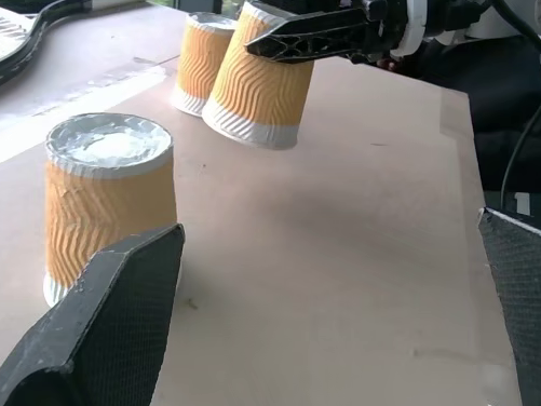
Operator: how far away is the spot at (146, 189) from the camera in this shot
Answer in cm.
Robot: approx. 18.5 cm
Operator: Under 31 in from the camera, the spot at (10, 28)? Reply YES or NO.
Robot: YES
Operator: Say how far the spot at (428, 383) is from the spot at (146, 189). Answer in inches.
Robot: approx. 6.6 in
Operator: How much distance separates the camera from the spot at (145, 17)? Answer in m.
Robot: approx. 0.654 m
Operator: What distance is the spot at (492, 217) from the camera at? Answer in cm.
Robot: approx. 9.4 cm
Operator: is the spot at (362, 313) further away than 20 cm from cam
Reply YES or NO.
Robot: YES
